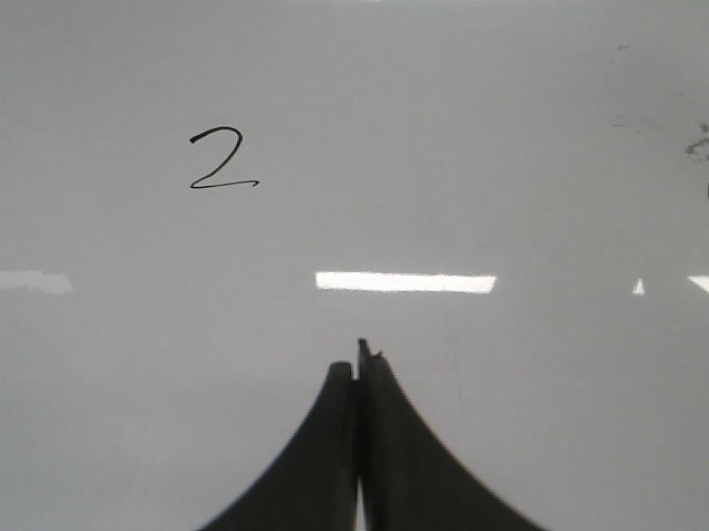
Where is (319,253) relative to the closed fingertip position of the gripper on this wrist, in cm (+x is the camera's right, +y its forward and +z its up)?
(-2.5, 25.6, 3.1)

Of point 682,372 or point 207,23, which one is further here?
point 207,23

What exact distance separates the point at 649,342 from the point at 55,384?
0.393 meters

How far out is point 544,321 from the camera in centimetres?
36.3

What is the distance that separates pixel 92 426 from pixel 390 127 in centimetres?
28.4

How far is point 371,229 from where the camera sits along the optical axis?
1.225 feet

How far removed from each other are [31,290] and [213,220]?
5.19 inches

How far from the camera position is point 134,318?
14.64 inches

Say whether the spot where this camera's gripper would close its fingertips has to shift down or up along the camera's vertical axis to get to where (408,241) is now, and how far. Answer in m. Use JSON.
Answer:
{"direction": "up", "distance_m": 0.040}

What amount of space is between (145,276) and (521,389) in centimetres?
26.3

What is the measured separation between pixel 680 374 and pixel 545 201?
140 mm

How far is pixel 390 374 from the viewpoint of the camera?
0.109 m

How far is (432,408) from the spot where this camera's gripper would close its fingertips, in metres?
0.259

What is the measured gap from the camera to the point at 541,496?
13.86 inches

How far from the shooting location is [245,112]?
1.265 feet

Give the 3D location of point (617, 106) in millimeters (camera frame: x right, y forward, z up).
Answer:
(182, 377, 100)

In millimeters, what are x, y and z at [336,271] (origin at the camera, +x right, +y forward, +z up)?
(-10, 371, -13)

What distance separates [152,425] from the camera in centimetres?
36.4

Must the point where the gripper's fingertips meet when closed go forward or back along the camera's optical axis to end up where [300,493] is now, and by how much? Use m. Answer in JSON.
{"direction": "back", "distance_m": 0.048}

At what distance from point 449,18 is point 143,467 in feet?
1.215

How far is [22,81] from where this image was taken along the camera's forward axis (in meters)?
0.395

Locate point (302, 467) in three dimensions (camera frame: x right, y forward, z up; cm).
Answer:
(-0.7, 7.5, -2.9)

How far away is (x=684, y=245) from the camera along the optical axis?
36.5 centimetres
